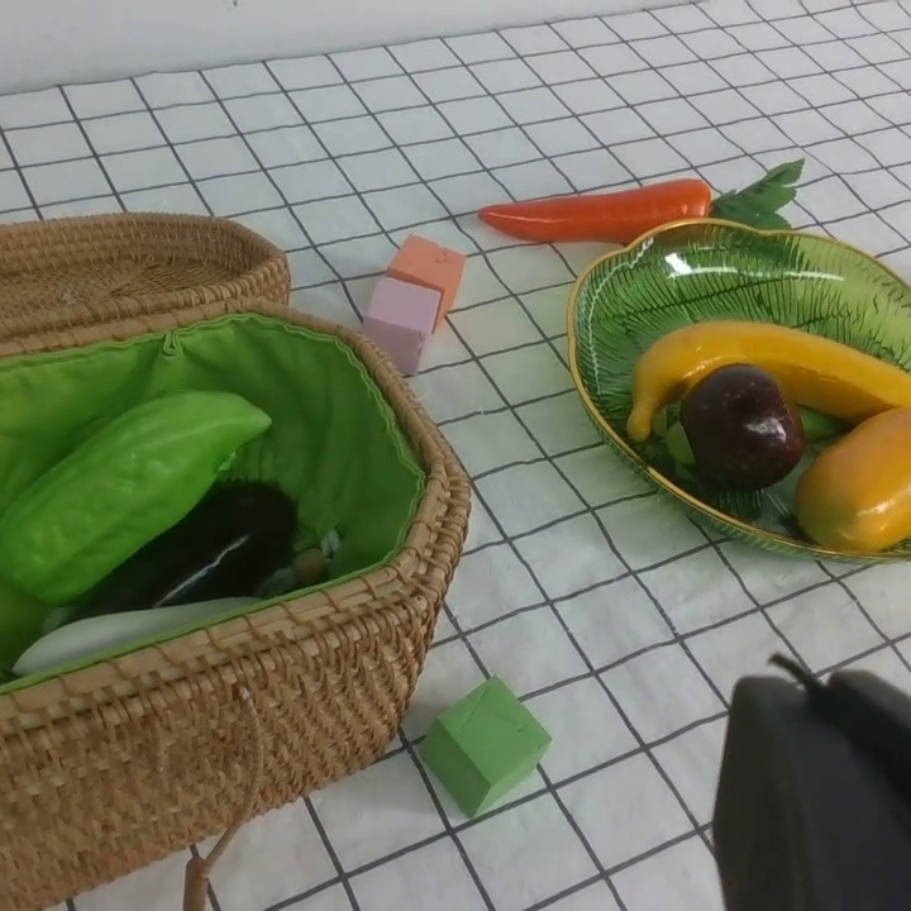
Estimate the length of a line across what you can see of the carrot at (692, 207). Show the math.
Actual span ~ 18.1 cm
Edge pixels: (509, 235), (794, 193)
Span in pixels = sqrt((794 - 509)**2 + (235 - 193)**2) = 288 px
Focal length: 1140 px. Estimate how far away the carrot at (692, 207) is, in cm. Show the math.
Distance from the camera = focal length * actual span / span in pixels = 1140 * 18.1 / 288 = 71.6 cm
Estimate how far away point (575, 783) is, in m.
0.485
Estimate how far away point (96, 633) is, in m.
0.408
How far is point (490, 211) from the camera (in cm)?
72.3
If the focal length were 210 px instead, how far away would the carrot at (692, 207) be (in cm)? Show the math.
Distance from the camera = focal length * actual span / span in pixels = 210 * 18.1 / 288 = 13.2 cm
